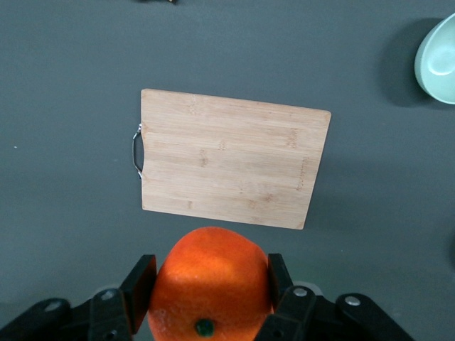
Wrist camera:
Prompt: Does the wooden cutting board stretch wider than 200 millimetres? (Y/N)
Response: Y

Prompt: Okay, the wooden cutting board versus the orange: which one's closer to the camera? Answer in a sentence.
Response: I'd say the orange.

